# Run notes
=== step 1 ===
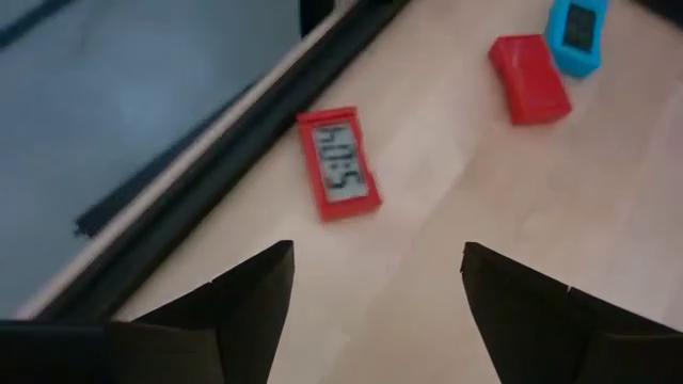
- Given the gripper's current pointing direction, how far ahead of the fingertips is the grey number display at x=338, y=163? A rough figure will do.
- 91 mm.
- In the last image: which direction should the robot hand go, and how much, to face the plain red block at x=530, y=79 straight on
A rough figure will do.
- Right: 110 mm and up: 50 mm.
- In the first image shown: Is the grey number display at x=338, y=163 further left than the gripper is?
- Yes.
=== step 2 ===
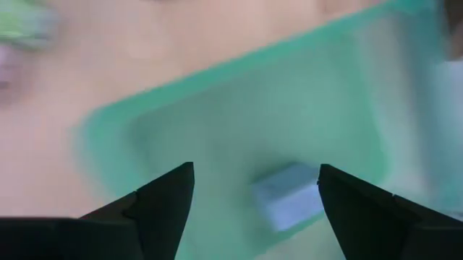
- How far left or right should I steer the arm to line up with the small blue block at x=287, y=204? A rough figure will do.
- Right: 32 mm.
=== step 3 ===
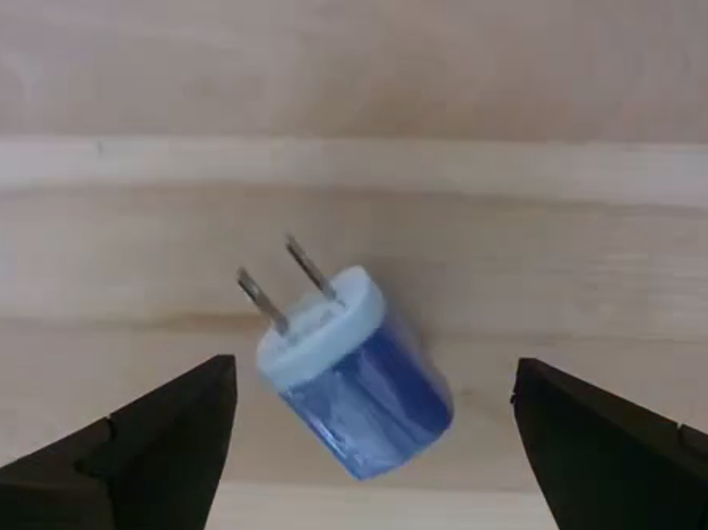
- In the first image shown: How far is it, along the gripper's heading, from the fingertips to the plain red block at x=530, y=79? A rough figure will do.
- 138 mm.
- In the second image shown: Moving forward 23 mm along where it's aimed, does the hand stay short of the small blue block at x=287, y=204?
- Yes.
